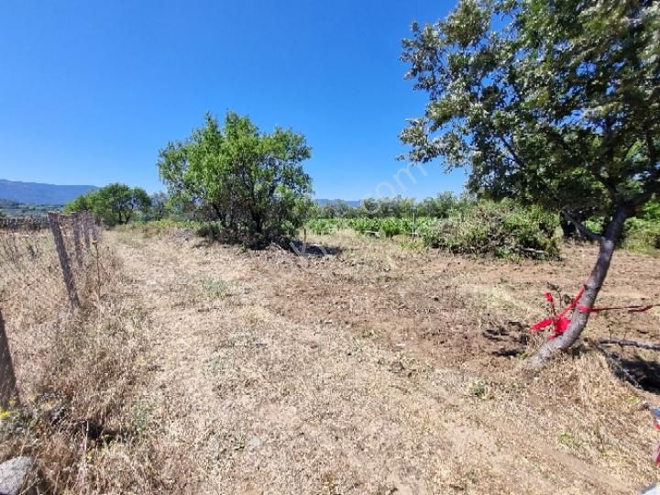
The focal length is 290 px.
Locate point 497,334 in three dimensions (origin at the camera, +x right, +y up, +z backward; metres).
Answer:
(2.59, -1.34, -4.48)

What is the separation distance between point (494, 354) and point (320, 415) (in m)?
2.56

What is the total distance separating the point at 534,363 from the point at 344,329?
2561 millimetres

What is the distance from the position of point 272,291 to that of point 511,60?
18.8 ft

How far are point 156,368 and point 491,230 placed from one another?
11.9 metres

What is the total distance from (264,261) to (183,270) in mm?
2487

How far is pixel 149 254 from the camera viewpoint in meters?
11.7

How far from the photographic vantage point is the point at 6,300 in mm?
4172

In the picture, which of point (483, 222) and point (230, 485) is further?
point (483, 222)

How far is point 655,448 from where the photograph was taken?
238 cm

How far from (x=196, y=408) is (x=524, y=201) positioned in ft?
14.0

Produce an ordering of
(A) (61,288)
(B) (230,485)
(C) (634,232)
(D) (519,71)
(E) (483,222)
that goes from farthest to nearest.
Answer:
(C) (634,232)
(E) (483,222)
(A) (61,288)
(D) (519,71)
(B) (230,485)

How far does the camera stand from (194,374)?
133 inches

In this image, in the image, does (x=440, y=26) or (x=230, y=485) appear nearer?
(x=230, y=485)

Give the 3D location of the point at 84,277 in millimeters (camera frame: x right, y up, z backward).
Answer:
(-4495, -546, -5301)

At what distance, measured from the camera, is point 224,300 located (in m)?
5.95

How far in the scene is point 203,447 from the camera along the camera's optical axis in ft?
7.77

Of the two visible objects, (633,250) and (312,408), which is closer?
(312,408)

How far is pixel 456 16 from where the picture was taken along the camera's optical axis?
3.12m

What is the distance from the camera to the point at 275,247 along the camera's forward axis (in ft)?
41.1

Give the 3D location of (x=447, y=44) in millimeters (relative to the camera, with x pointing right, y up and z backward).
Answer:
(1352, 2330, -3318)

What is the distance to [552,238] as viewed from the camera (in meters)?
10.8

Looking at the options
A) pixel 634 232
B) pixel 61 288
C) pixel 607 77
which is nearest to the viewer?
pixel 607 77
